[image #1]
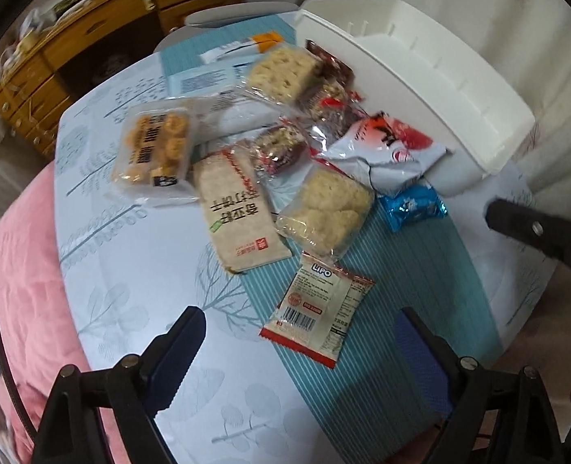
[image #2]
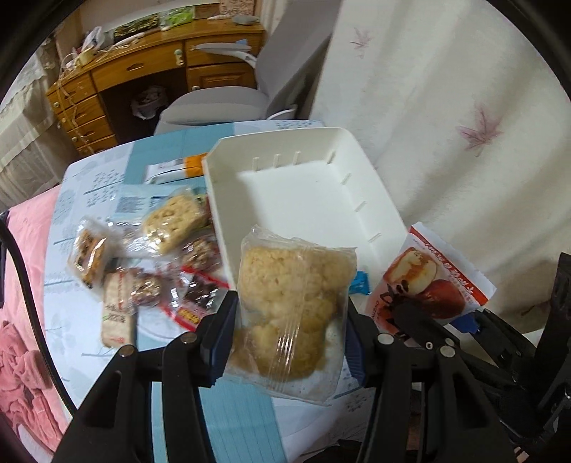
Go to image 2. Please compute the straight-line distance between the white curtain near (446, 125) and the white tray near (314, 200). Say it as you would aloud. Twenty-five centimetres.
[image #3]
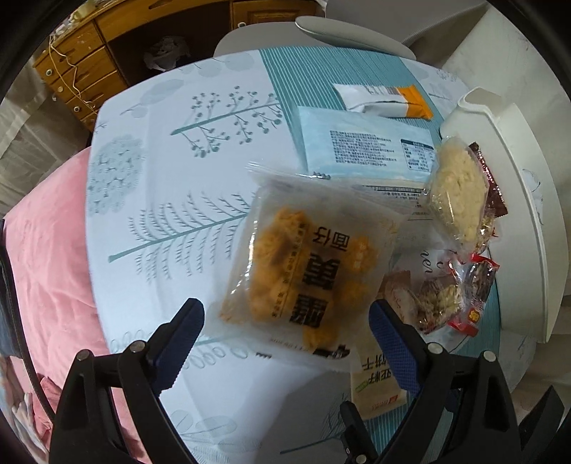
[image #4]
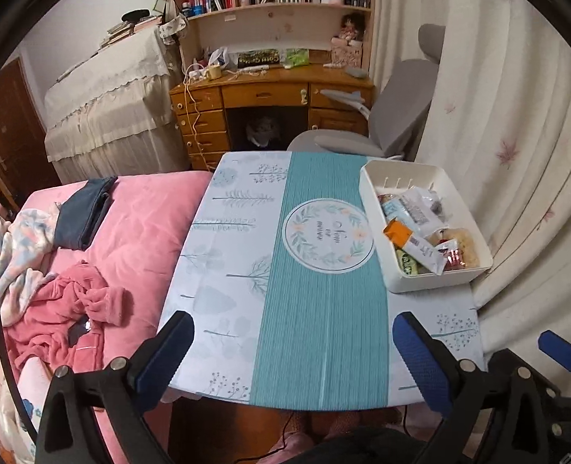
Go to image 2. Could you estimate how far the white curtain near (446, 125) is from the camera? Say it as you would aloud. Seventeen centimetres.
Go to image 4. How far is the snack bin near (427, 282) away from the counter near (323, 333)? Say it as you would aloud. Twenty-two centimetres.
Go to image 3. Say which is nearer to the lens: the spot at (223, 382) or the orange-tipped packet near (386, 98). The spot at (223, 382).
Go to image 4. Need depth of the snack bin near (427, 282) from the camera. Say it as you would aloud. Thirty-eight centimetres.
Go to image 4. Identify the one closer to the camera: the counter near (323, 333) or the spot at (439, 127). The counter near (323, 333).
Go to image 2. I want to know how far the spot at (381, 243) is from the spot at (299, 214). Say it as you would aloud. Fourteen centimetres.
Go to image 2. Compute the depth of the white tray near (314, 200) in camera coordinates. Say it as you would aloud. Thirty-eight centimetres.
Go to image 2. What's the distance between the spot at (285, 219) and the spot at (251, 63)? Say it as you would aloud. Eighty-three centimetres.
